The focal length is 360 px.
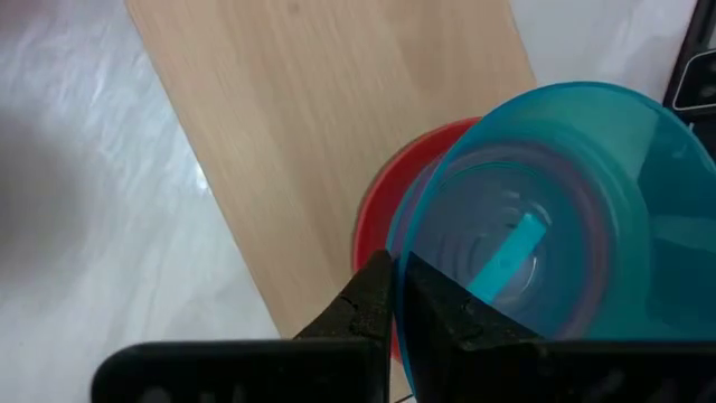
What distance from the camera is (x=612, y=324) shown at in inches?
5.50

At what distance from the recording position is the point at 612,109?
4.79 inches

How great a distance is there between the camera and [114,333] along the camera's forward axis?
23.7 cm

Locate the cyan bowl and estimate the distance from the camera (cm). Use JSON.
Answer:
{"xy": [559, 202], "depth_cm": 14.4}

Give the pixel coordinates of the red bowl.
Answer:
(375, 224)

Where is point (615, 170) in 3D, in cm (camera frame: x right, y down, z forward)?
(9.6, -1.3, 13.5)

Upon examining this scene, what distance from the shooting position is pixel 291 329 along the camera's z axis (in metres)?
0.20

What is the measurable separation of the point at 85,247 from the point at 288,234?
0.462 feet

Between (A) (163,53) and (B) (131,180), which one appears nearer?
(A) (163,53)

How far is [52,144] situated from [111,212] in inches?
2.12

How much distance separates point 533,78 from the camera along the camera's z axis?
0.725ft

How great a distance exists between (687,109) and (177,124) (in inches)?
14.00

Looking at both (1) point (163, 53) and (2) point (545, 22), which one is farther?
(2) point (545, 22)

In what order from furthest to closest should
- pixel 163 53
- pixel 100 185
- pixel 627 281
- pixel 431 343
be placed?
pixel 100 185 > pixel 163 53 > pixel 627 281 > pixel 431 343

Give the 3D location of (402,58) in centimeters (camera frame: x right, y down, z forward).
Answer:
(2.4, -8.5, 21.0)

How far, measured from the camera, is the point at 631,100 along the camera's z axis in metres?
0.12

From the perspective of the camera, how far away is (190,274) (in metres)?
0.24

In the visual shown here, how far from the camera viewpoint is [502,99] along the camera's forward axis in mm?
220

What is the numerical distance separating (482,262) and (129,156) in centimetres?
22.3
